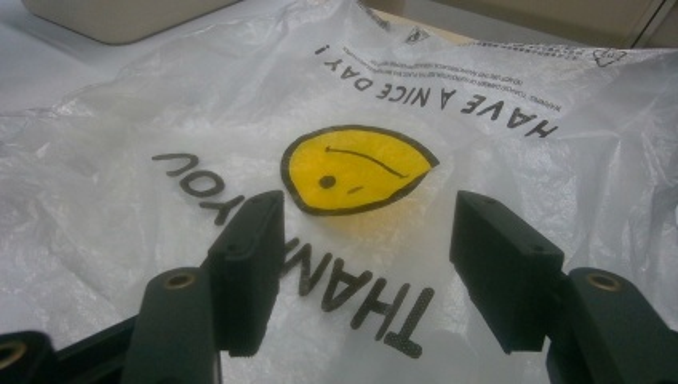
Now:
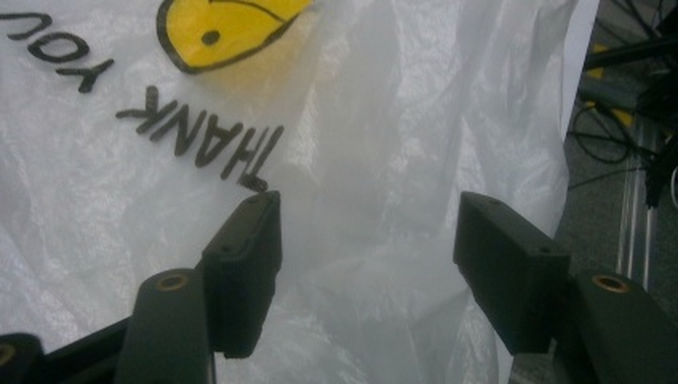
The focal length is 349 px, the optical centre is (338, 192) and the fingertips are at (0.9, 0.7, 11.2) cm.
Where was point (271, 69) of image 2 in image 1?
[399, 223]
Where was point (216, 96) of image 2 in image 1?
[341, 241]
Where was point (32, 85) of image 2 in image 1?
[180, 216]
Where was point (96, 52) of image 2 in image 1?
[230, 188]
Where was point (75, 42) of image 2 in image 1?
[215, 179]
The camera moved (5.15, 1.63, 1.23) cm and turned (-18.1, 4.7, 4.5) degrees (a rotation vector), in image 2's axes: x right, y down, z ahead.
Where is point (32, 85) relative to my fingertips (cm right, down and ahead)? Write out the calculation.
Same point in image 1: (180, 216)
Lens distortion: small
Without the rotation = (180, 216) rotated by (18.1, -4.7, -4.5) degrees = (138, 117)
Parallax in x = 138 - 32 = 106 px
Pixels from centre = 138 - 338 = -200 px
Depth = (focal length · move right - pixels from centre · move ahead) / parallax = (349 · 5.15 - (-200) · 1.23) / 106 = (1797.35 - (-246)) / 106 = 2043.35 / 106 = 19.3 cm
Right of the camera ≈ -17.1 cm
Down from the camera ≈ -6.0 cm
From the fingertips = (right, down, depth) - fingertips = (-17.1, -6.0, 19.3) - (0.9, 0.7, 11.2) = (-18.0, -6.7, 8.1) cm
Between the fingers? no
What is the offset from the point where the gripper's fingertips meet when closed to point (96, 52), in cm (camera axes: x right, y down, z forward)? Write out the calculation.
Same point in image 1: (230, 188)
Lens distortion: small
Without the rotation = (230, 188) rotated by (18.1, -4.7, -4.5) degrees = (186, 82)
Parallax in x = 186 - 96 = 90 px
Pixels from centre = 186 - 338 = -152 px
Depth = (focal length · move right - pixels from centre · move ahead) / parallax = (349 · 5.15 - (-152) · 1.23) / 90 = (1797.35 - (-186.96)) / 90 = 1984.31 / 90 = 22.0 cm
Right of the camera ≈ -15.4 cm
Down from the camera ≈ -9.0 cm
From the fingertips = (right, down, depth) - fingertips = (-15.4, -9.0, 22.0) - (0.9, 0.7, 11.2) = (-16.3, -9.7, 10.8) cm
Between the fingers? no
